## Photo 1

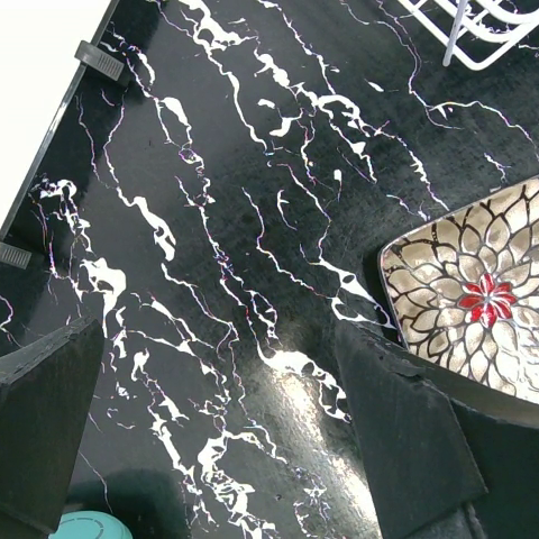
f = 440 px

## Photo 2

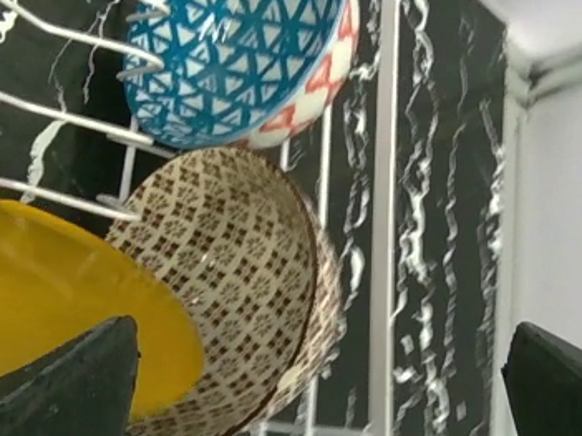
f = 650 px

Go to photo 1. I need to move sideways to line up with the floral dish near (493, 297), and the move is 0.150 metres right.
